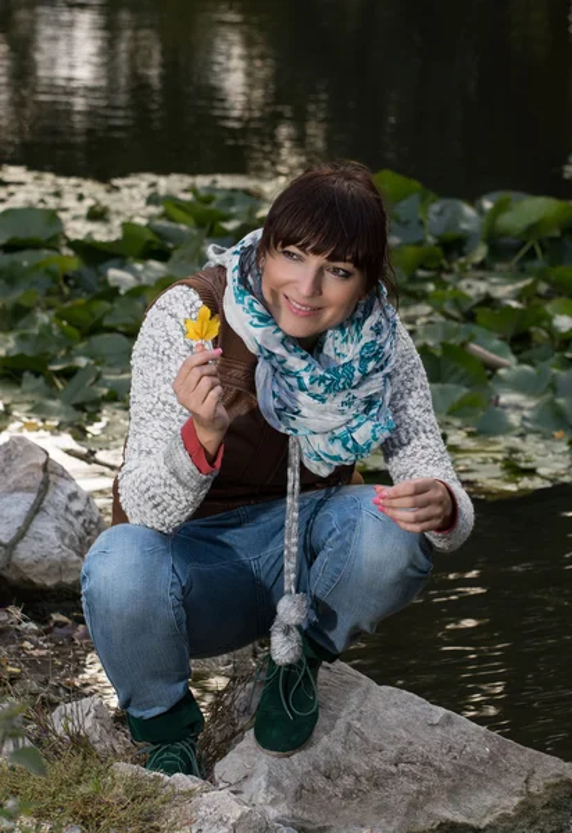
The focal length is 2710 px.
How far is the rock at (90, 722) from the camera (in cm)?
429.0
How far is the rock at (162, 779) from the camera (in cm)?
380.9
